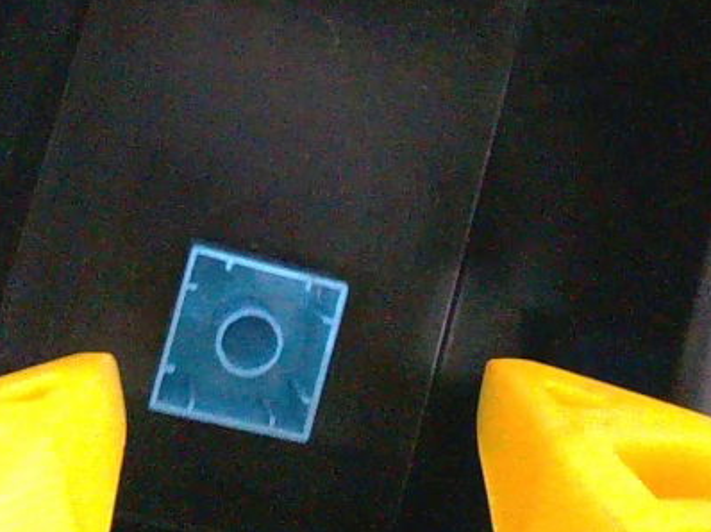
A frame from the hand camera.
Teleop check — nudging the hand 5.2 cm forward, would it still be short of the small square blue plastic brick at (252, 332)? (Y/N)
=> N
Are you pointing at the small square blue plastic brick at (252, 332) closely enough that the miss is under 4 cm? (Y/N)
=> Y
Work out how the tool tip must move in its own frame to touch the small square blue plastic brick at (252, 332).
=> left by 1.0 cm, down by 2.1 cm, forward by 3.5 cm
